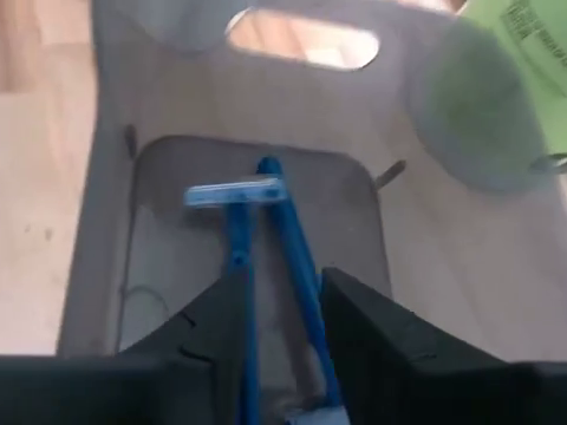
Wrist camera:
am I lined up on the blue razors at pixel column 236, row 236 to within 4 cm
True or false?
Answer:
True.
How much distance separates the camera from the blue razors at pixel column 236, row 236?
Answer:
16.4 cm.
